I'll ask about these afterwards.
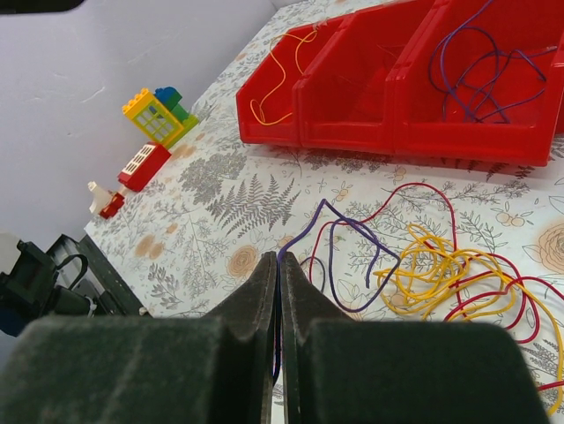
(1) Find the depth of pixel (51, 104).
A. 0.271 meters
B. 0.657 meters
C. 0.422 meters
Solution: B.
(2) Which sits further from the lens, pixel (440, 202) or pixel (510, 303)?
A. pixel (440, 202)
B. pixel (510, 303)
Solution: A.
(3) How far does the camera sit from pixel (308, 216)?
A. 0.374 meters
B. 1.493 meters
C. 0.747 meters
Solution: A.
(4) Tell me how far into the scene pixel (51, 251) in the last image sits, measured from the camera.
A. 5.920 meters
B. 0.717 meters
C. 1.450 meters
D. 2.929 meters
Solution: B.
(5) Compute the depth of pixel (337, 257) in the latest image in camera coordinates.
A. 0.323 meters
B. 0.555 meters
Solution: A.
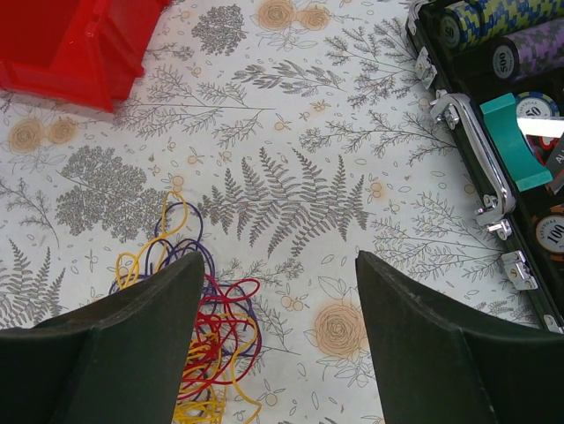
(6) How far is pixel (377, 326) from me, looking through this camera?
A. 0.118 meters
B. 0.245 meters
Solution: A.
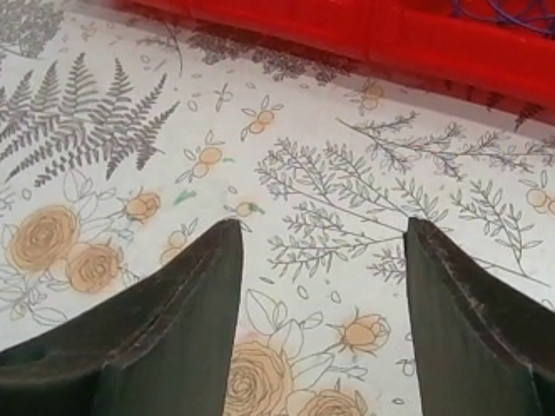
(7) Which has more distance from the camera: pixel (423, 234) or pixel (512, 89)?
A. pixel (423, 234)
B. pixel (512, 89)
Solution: B.
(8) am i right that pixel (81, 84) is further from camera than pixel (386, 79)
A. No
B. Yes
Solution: B.
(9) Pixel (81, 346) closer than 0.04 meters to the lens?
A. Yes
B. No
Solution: B.
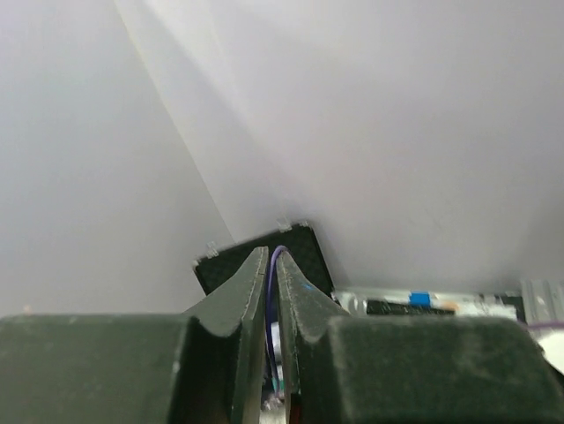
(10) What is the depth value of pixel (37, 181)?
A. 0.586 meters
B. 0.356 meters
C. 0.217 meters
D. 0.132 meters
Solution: A.
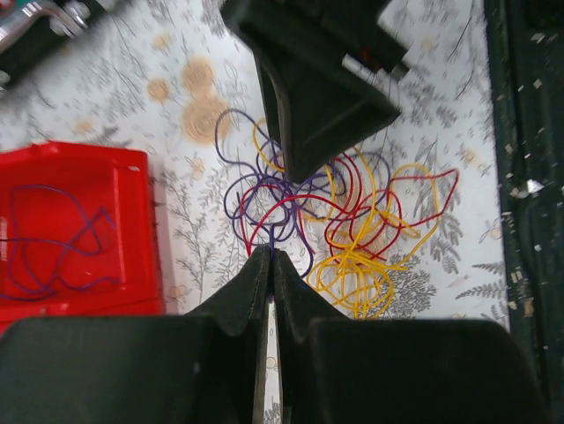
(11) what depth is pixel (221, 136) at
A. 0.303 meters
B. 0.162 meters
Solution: A.
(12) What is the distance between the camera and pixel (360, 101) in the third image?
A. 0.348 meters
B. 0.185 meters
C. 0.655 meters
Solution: A.
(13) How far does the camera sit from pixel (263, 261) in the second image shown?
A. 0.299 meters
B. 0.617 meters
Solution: A.
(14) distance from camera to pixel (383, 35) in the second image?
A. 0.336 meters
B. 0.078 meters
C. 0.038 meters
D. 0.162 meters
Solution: A.
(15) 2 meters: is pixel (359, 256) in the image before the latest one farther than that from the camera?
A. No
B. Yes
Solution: A.
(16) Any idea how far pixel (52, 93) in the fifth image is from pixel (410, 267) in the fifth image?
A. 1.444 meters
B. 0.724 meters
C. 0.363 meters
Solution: C.
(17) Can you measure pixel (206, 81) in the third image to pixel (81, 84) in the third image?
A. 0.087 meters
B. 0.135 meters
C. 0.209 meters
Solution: A.
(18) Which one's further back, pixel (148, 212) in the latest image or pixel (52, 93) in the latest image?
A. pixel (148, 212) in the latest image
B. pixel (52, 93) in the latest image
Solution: B.
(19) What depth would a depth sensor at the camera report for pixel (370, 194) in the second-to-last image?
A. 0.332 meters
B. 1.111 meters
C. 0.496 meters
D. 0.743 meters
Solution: D.
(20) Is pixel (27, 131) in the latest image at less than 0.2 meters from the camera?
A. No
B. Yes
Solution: A.
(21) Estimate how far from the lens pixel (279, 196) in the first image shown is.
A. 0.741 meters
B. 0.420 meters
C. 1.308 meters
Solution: B.
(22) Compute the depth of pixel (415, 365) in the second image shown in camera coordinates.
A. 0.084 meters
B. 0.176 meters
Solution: A.
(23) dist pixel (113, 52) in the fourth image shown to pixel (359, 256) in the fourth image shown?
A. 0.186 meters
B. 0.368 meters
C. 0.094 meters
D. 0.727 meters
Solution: D.
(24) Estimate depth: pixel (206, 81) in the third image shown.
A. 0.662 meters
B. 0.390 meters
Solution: B.
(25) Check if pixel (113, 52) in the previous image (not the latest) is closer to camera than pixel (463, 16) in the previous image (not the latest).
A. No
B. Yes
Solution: A.
